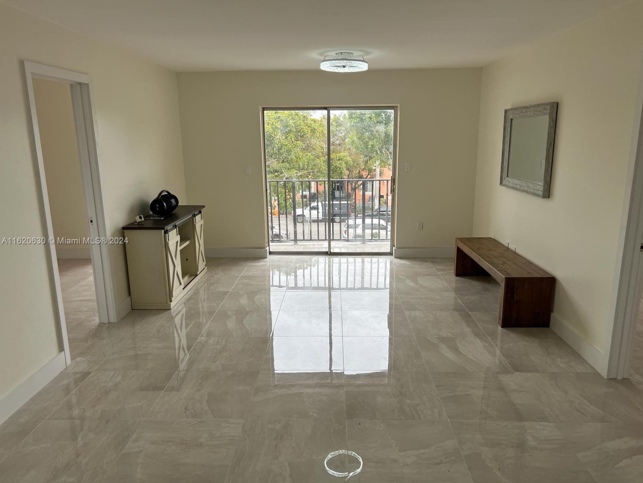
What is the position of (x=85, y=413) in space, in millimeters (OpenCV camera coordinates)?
(-1354, 985, 2570)

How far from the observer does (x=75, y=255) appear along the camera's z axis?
20.1 ft

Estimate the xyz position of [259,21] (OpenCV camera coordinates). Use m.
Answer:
(-0.42, -1.48, 3.00)

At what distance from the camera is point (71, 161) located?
584cm

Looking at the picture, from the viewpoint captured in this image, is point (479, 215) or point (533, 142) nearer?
point (533, 142)

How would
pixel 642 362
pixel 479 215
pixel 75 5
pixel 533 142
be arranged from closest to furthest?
pixel 75 5 < pixel 642 362 < pixel 533 142 < pixel 479 215

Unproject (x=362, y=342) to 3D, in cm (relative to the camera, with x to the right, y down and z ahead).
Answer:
(32, 77, 343)

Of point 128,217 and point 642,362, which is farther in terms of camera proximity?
point 128,217

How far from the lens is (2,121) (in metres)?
2.52

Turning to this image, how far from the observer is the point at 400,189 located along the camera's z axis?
5715 millimetres

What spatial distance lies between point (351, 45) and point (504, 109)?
1844 millimetres

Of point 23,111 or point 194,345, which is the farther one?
point 194,345

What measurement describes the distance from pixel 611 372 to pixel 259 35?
343 cm

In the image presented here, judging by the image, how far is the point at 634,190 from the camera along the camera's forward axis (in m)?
2.61

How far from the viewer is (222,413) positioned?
8.38 ft

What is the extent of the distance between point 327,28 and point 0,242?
251 cm

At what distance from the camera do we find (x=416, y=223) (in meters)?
5.82

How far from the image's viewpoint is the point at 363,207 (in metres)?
6.07

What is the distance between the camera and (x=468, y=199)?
225 inches

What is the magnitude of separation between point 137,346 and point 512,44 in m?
4.04

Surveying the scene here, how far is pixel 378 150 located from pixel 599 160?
3085 millimetres

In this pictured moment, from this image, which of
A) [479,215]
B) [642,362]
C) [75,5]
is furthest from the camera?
[479,215]

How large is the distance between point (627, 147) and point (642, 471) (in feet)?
5.77
